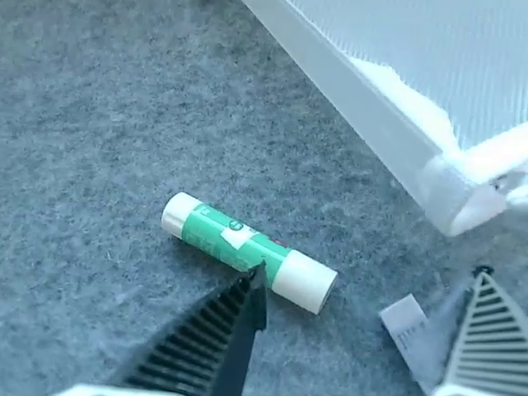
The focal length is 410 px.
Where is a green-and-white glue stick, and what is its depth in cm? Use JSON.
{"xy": [248, 252], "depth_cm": 18.2}
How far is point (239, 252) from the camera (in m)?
0.183
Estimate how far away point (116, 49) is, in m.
0.245
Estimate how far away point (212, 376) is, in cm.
8.6
